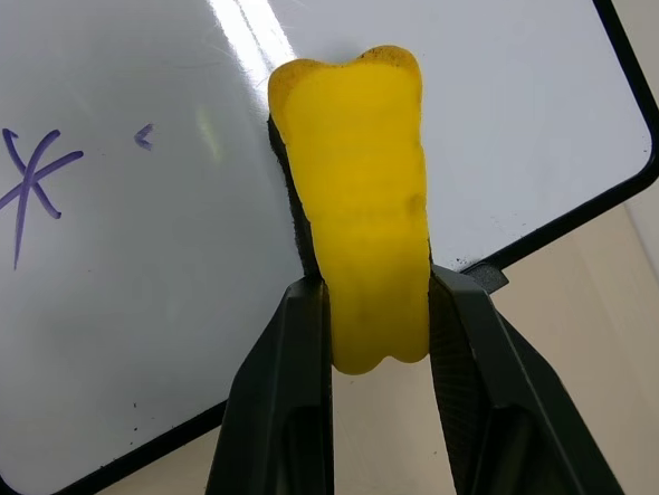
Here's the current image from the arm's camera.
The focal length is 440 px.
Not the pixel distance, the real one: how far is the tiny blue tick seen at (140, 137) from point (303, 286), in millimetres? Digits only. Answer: 61
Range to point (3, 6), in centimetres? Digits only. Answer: 11
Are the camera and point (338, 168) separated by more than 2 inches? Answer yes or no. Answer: Yes
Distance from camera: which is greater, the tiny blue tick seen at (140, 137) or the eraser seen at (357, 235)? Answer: tiny blue tick
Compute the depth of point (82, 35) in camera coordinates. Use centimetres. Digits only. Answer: 11
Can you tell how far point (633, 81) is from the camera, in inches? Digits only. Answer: 5
